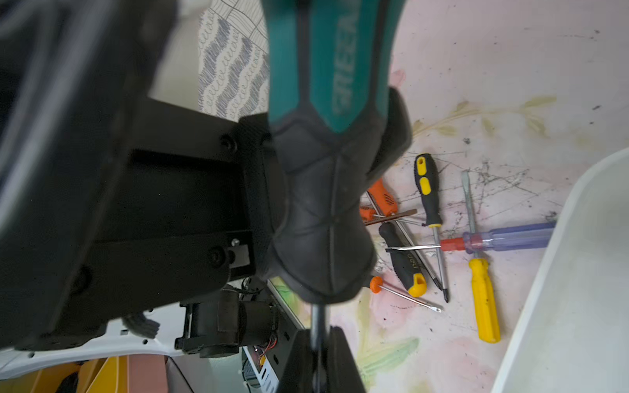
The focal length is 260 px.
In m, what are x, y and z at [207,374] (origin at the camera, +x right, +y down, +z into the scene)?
(-0.221, 0.345, 0.549)

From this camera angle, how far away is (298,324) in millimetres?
420

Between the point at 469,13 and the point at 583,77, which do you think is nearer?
the point at 583,77

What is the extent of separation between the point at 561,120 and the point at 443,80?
14.1 centimetres

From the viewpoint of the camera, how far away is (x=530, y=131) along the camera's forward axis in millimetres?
265

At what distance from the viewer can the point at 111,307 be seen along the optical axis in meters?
0.071

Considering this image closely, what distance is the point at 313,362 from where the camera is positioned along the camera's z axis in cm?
7.9

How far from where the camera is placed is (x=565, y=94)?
252mm

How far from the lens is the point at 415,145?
354 mm

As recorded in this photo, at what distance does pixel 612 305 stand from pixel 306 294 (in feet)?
0.864

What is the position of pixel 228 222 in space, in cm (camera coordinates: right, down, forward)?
(-3.6, 1.0, 11.1)

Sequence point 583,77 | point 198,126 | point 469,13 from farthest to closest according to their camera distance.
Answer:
point 469,13, point 583,77, point 198,126

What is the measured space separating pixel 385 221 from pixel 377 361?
158mm

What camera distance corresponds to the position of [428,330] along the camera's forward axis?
0.944 ft

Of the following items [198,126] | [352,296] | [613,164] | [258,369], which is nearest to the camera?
[352,296]

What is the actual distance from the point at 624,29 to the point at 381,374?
0.399 m

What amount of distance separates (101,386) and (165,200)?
0.873 metres

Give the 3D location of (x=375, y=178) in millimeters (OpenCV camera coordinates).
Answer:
(18, -5, 76)

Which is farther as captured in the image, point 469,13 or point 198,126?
point 469,13

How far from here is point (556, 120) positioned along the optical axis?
0.252m

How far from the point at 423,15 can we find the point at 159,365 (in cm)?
89.9

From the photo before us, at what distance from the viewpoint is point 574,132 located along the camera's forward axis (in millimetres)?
241
